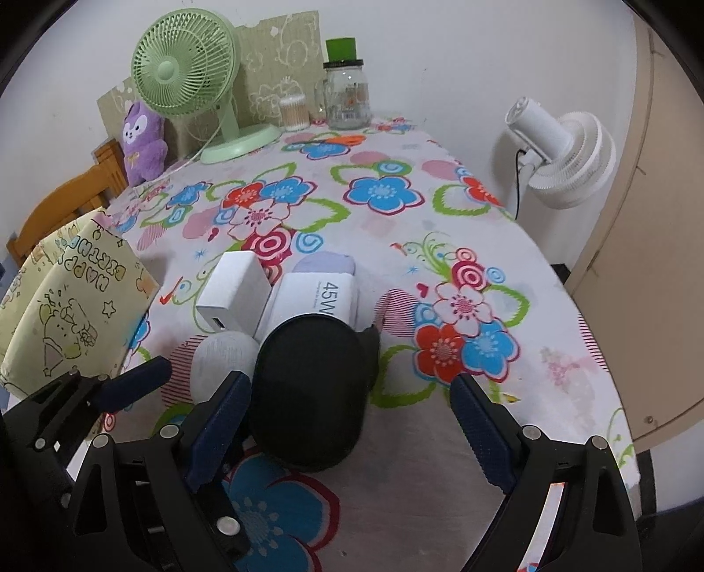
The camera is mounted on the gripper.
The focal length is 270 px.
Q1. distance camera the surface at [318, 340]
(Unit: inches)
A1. about 4.7 inches

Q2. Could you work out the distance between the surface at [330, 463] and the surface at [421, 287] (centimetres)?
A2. about 12.5 centimetres

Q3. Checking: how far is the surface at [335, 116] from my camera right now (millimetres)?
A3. about 412 millimetres

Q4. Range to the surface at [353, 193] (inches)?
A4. about 10.4 inches

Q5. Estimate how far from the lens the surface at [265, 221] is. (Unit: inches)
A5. about 9.7 inches

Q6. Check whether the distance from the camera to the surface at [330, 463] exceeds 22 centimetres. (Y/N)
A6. N

